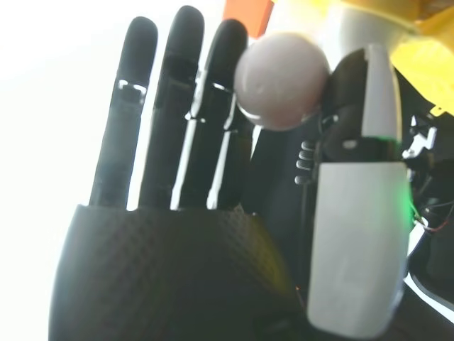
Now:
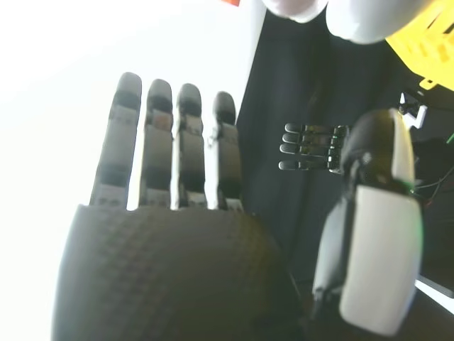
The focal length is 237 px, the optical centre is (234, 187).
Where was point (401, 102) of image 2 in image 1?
[413, 125]
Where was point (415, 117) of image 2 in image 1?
[426, 138]
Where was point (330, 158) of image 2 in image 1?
hidden
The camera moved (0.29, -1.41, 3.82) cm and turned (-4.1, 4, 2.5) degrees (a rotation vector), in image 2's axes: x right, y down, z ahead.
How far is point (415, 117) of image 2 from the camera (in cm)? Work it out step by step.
Match in image 1: (426, 138)
Lens distortion: too large to triangulate
Depth by eye ≈ 40.7 cm
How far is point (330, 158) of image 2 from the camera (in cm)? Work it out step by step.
Match in image 1: hidden, so can't triangulate
Depth by eye ≈ 48.9 cm
